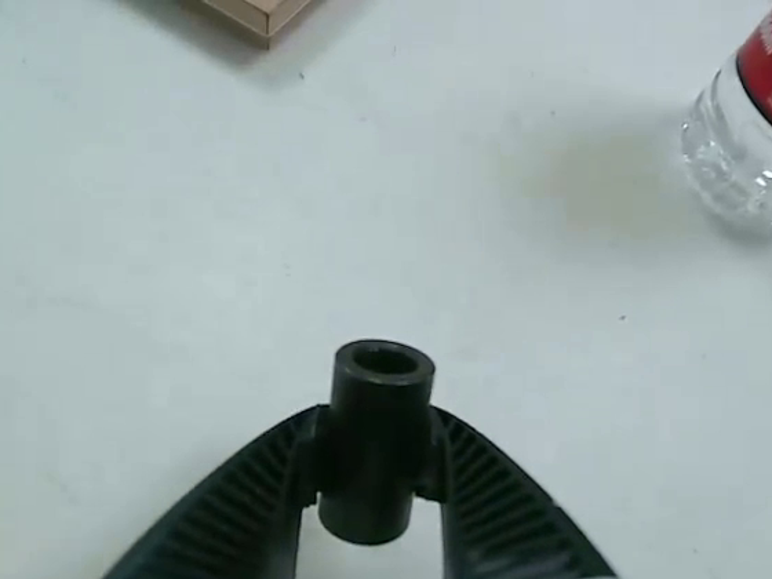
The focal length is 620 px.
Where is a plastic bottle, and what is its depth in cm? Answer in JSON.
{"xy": [765, 116], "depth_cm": 21.1}
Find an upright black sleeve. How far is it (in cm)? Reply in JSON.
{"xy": [379, 447], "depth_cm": 11.4}
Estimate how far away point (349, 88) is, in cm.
22.7
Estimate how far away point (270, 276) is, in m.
0.188
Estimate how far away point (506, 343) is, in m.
0.196
